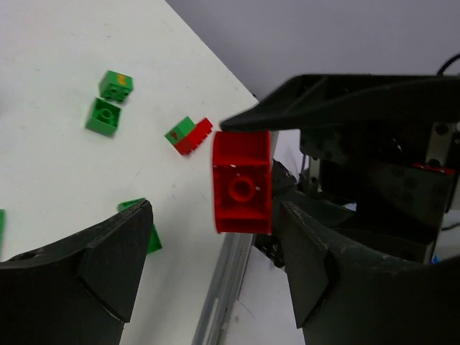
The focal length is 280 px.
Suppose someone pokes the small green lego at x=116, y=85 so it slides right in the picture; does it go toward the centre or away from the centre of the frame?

toward the centre

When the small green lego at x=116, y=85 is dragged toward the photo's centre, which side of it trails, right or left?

left

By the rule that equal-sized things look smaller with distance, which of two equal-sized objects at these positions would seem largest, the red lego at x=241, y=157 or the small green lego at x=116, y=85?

the red lego

